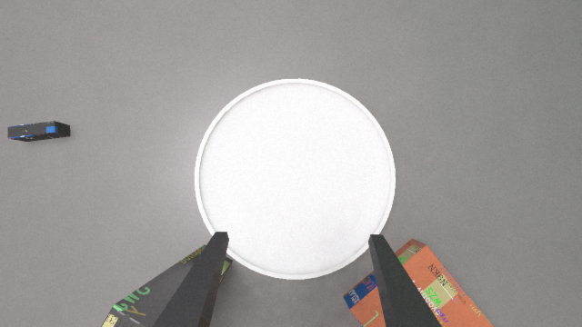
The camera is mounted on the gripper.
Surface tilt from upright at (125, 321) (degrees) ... 89 deg
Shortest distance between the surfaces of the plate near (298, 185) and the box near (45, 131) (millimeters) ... 166 millimeters
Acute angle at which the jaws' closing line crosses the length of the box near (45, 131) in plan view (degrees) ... 8 deg
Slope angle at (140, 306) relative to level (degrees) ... 90 deg
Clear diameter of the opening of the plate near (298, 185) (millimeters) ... 223 millimeters
